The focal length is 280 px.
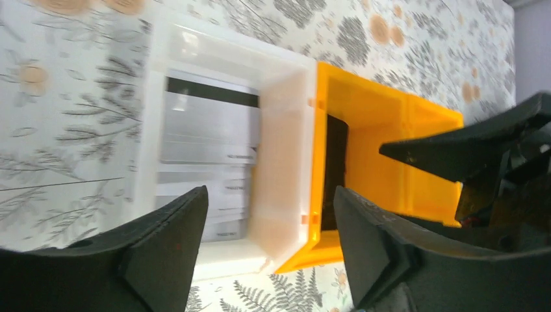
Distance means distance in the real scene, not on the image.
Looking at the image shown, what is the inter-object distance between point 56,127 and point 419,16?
499 millimetres

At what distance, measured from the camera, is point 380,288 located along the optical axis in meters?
0.09

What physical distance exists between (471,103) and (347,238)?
54.5 centimetres

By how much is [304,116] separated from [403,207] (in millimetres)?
145

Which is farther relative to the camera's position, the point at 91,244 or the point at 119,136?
the point at 119,136

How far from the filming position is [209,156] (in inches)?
9.82

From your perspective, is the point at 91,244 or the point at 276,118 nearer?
the point at 91,244

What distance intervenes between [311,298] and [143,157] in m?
0.24

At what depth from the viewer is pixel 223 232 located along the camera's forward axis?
0.842ft

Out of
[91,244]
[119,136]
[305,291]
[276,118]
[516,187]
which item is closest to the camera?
[91,244]

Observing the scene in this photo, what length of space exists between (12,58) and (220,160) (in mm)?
157

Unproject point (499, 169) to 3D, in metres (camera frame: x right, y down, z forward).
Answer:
(0.161, 0.007, 0.199)

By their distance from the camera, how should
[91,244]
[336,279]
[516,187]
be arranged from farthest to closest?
1. [336,279]
2. [516,187]
3. [91,244]

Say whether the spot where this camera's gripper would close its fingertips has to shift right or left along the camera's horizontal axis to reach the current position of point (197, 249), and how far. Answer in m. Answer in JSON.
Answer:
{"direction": "left", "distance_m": 0.035}

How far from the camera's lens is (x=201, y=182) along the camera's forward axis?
24.6 cm

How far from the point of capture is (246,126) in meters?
0.27

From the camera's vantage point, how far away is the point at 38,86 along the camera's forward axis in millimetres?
187

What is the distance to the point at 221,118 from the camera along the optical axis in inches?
10.03

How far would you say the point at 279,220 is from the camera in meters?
0.23

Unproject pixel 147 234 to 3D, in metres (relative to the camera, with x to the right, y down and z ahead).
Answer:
(-0.038, 0.022, 0.082)

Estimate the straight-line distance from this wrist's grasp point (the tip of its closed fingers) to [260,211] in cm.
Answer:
10.8

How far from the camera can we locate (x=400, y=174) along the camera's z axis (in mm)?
276

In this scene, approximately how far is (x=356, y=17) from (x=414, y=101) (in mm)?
149

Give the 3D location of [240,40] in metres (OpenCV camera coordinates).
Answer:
(-0.026, -0.086, 0.202)

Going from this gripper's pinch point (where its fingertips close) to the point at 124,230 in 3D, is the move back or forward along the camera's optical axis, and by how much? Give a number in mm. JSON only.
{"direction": "back", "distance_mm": 64}

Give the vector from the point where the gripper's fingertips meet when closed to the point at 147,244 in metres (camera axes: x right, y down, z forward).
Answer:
(-0.035, 0.006, -0.069)

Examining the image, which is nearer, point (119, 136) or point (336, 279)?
point (119, 136)
